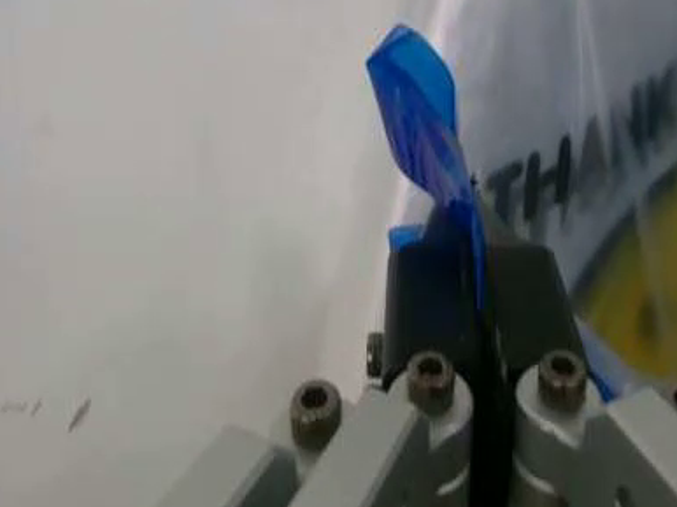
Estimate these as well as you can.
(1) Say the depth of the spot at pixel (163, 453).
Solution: ~0.251m
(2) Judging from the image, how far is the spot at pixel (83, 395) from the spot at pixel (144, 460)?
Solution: ~0.033m
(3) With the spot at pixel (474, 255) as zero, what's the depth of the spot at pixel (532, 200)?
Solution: ~0.086m
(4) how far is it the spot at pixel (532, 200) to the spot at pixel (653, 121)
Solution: ~0.060m
